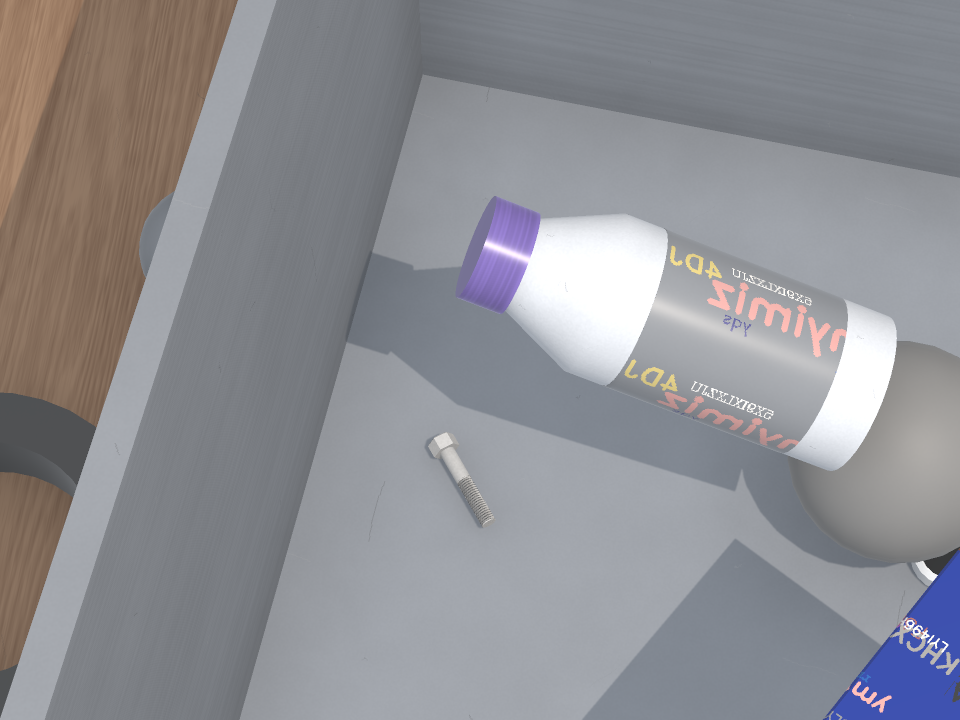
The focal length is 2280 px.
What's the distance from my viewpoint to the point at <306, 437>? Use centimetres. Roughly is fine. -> 70
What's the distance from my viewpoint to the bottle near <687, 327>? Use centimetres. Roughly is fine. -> 61
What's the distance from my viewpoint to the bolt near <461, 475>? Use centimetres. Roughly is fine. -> 72
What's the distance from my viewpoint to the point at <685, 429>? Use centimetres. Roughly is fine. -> 73
